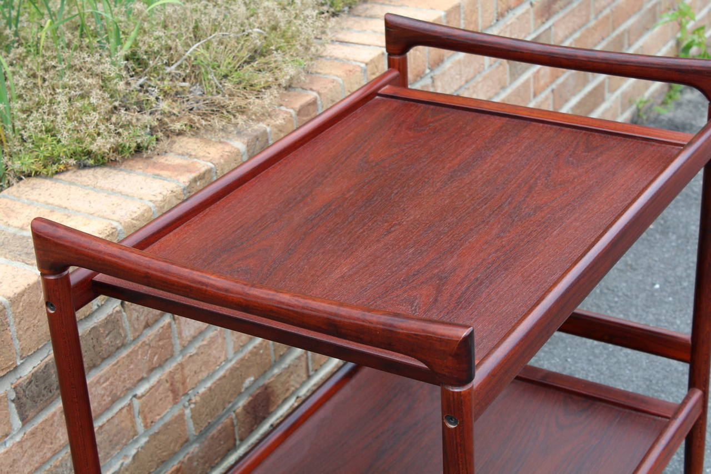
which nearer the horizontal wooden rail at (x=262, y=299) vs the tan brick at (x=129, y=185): The horizontal wooden rail.
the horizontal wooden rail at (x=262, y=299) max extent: 0.40 m.
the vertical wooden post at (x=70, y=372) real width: 0.03 m.
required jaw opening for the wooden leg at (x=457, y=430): 0.03 m.
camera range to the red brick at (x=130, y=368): 1.73 m.
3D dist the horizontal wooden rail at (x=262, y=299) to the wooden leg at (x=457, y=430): 0.21 m.
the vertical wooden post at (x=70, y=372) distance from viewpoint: 1.38 m.
